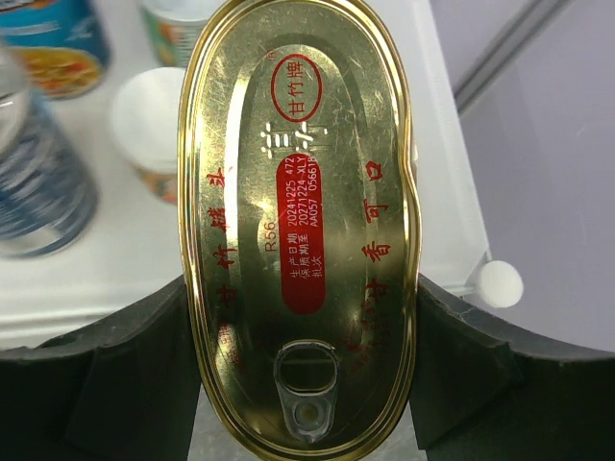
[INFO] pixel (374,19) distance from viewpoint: 10.7 centimetres
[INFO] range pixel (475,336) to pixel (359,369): 4.4 centimetres
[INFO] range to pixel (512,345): 7.2 centimetres
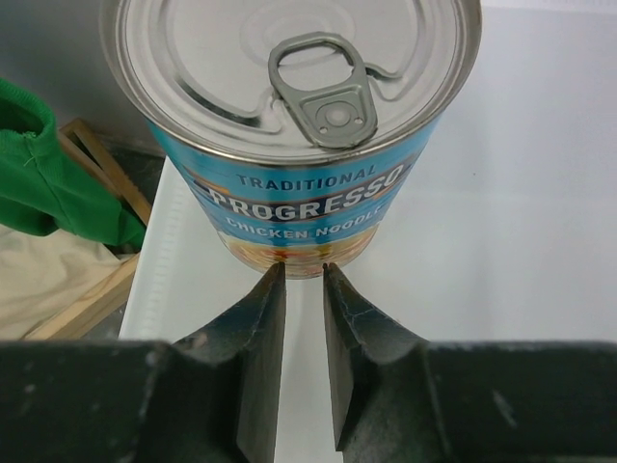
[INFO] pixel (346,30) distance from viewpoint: 9.1 centimetres
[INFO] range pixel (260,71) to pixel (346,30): 2.4 centimetres
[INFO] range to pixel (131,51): 8.3 centimetres
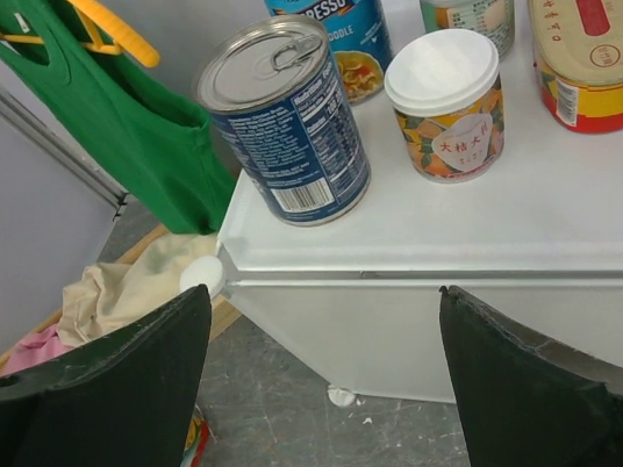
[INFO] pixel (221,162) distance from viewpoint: 54.2 centimetres
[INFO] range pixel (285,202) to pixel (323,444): 36.2 centimetres
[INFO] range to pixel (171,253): 73.3 centimetres
